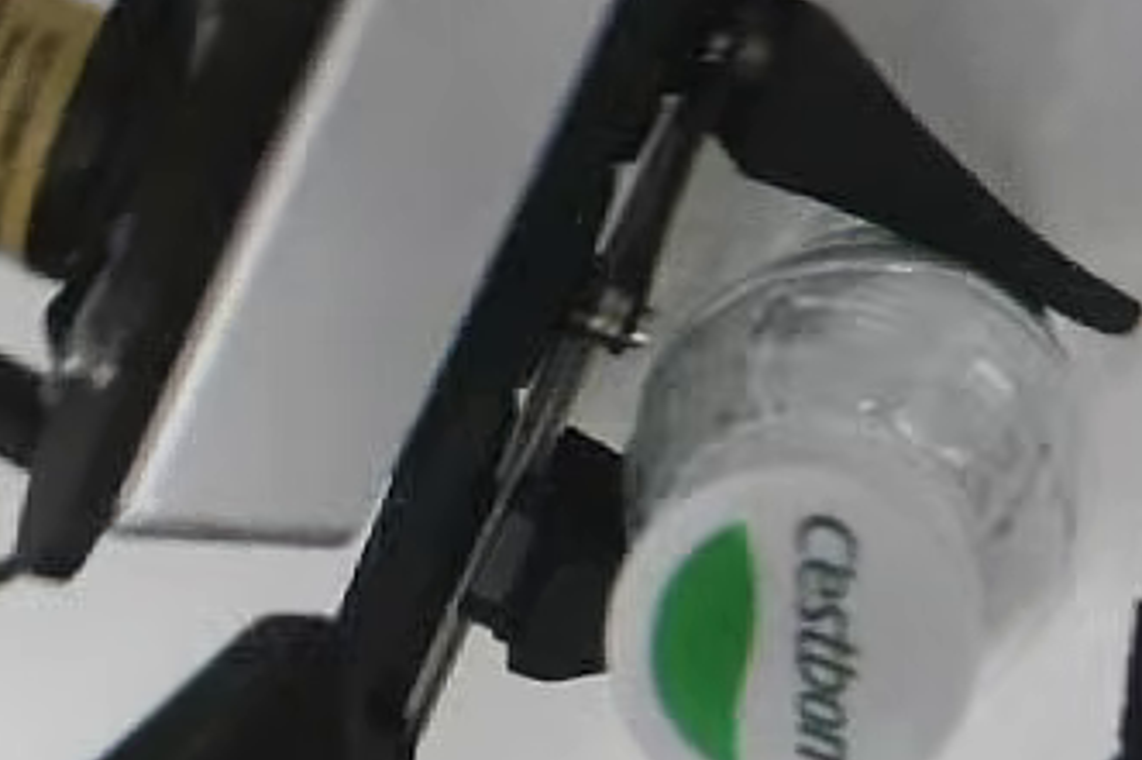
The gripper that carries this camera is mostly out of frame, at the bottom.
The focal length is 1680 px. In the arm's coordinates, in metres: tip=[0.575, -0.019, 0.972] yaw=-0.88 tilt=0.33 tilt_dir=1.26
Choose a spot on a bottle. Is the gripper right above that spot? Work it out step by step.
Bottle: at (920, 393)
Where the gripper would land: (776, 652)
Offset right in the picture ~ 0.009 m
Offset up in the picture ~ 0.014 m
Picture right, in the arm's axes = (cos(yaw), sin(yaw)) = (cos(-0.88), sin(-0.88)) = (0.637, -0.771)
Picture up, in the arm's axes = (-sin(yaw), cos(yaw)) = (0.771, 0.637)
Move = offset right * picture right + offset up * picture up = 0.009 * (0.637, -0.771) + 0.014 * (0.771, 0.637) = (0.017, 0.002) m
New position = tip + move = (0.575, -0.019) + (0.017, 0.002) = (0.592, -0.017) m
Length of the move = sqrt(0.017**2 + 0.002**2) = 0.017 m
Lined up (within 0.02 m)? 0.017 < 0.02, so yes
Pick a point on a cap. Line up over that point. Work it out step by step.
Cap: at (789, 644)
Where the gripper would land: (776, 652)
Offset right in the picture ~ 0.001 m
Offset up in the picture ~ 0.002 m
Picture right, in the arm's axes = (cos(yaw), sin(yaw)) = (cos(-0.88), sin(-0.88)) = (0.637, -0.771)
Picture up, in the arm's axes = (-sin(yaw), cos(yaw)) = (0.771, 0.637)
Move = offset right * picture right + offset up * picture up = 0.001 * (0.637, -0.771) + 0.002 * (0.771, 0.637) = (0.002, 0.001) m
New position = tip + move = (0.575, -0.019) + (0.002, 0.001) = (0.577, -0.018) m
Length of the move = sqrt(0.002**2 + 0.001**2) = 0.002 m
Lined up to begin with (within 0.02 m)? 0.002 < 0.02, so yes
